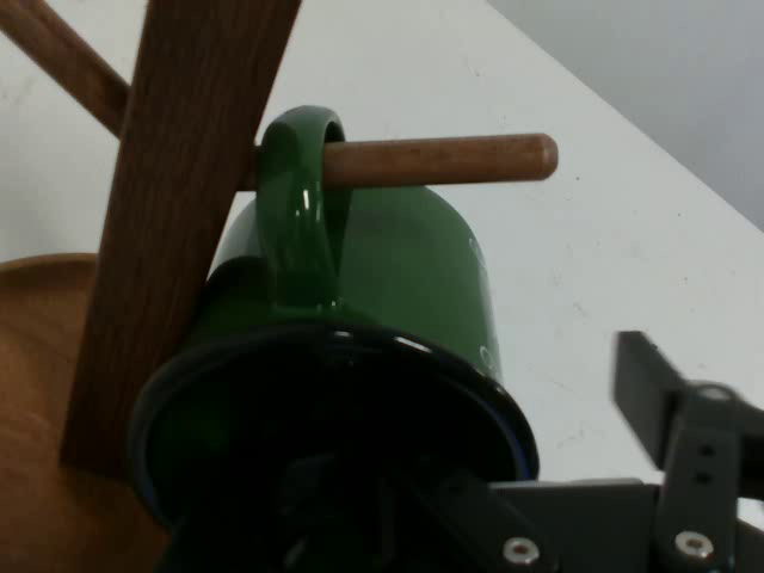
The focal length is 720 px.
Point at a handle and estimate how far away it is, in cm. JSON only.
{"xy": [290, 215], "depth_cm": 14.0}
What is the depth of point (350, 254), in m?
0.155
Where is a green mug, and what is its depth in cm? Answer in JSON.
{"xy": [373, 269], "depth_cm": 15.4}
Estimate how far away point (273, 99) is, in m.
0.408
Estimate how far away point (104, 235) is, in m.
0.153
